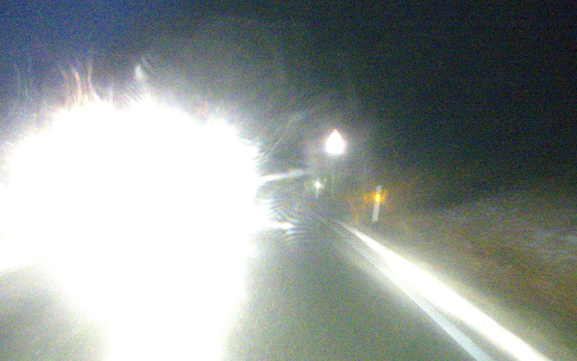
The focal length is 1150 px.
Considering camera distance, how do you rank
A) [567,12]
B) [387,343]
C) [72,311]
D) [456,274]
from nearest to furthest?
1. [387,343]
2. [72,311]
3. [456,274]
4. [567,12]

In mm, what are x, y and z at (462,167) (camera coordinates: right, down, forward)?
(7773, -564, 51463)

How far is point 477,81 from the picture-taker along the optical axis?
50103mm

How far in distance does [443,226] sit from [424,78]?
2803cm

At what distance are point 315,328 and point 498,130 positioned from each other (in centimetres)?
4721

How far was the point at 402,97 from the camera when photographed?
174ft

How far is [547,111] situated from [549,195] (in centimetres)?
792

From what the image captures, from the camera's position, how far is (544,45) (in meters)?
30.6

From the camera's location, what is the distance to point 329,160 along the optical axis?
175 feet

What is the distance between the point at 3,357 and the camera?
31.4 ft

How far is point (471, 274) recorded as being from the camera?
15.2m

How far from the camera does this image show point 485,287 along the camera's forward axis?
1428 centimetres

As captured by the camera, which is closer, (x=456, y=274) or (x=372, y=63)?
(x=456, y=274)

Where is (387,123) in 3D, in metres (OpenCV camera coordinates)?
(4.57, -2.61, 53.12)

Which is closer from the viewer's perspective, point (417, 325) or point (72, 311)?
point (417, 325)

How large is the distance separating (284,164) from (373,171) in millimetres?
4075

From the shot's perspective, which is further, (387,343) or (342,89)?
(342,89)

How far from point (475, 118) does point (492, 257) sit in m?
34.0

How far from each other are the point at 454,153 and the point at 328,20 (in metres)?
8.39

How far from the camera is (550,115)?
30917mm

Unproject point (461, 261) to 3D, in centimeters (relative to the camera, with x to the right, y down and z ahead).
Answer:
(266, 123, 1769)

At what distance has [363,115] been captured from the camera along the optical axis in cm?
5311

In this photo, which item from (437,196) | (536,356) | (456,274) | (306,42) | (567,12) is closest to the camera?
(536,356)
